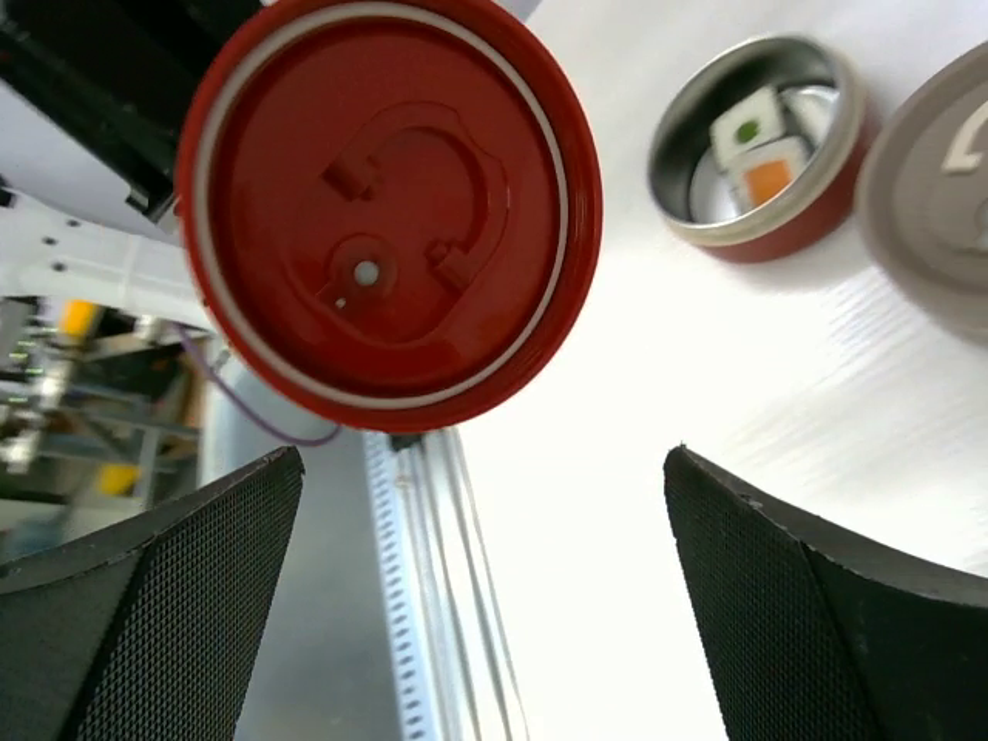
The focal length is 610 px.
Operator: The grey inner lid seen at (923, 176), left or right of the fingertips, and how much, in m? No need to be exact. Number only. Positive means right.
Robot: +0.18
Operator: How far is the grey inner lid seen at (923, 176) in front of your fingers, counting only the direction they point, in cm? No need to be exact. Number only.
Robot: 14
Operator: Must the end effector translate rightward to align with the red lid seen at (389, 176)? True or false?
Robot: false
